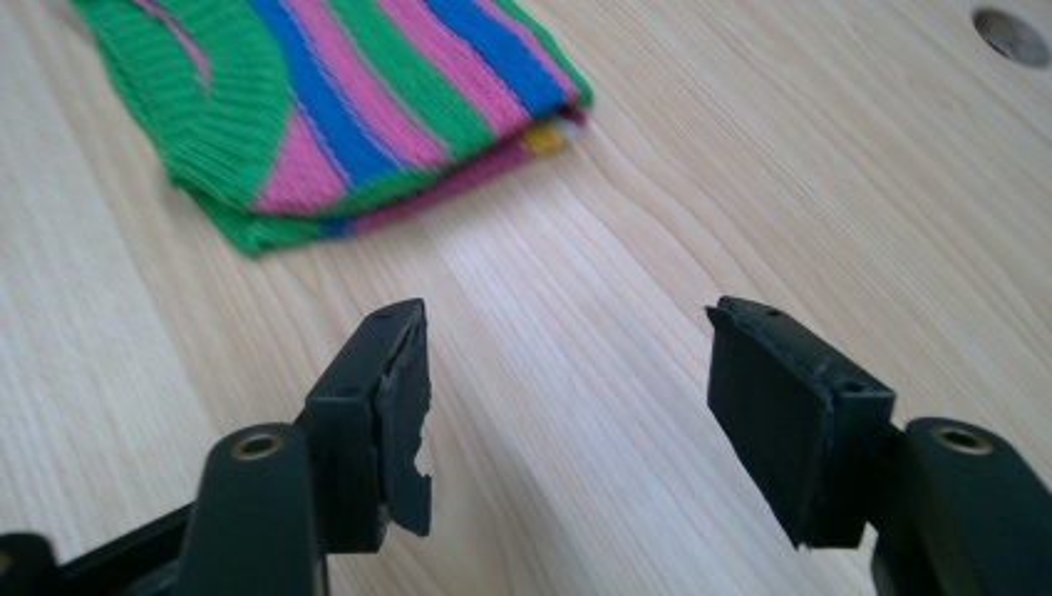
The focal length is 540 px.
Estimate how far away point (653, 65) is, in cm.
23.3
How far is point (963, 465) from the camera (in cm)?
6.0
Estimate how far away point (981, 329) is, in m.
0.201
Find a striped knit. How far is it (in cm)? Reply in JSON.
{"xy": [331, 112], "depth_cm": 17.4}
